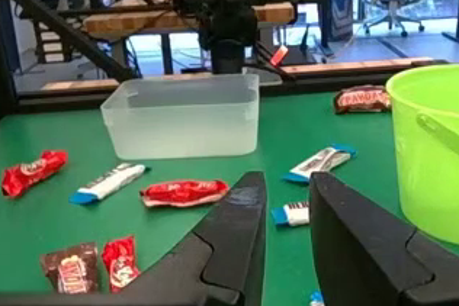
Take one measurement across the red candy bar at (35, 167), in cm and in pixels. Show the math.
Real size ≈ 8.1 cm
Edge pixels: (2, 189), (62, 151)
Size in the image = √((62 − 2)² + (189 − 151)²) = 71 px
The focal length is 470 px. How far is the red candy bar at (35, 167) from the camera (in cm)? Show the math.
Distance = focal length × real size / size in the image = 470 × 8.1 / 71 = 53.6 cm
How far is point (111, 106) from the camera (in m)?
0.564
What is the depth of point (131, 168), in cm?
52.1
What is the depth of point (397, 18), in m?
3.836
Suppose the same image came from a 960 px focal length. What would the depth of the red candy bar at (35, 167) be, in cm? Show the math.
Distance = focal length × real size / size in the image = 960 × 8.1 / 71 = 109.5 cm
